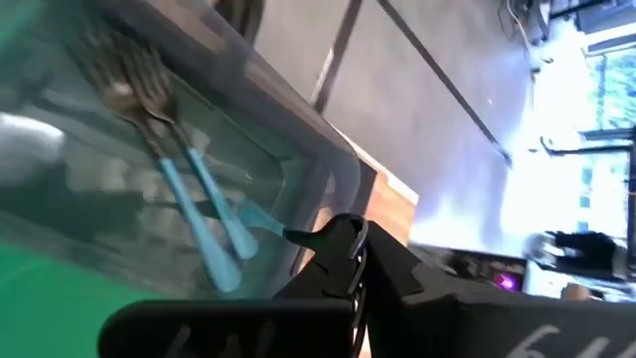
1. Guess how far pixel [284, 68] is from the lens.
130.7 centimeters.
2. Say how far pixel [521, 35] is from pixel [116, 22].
Around 371.8 centimeters.
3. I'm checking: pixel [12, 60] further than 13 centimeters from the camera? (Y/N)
Y
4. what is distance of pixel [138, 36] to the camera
Estimated at 20.5 centimeters.
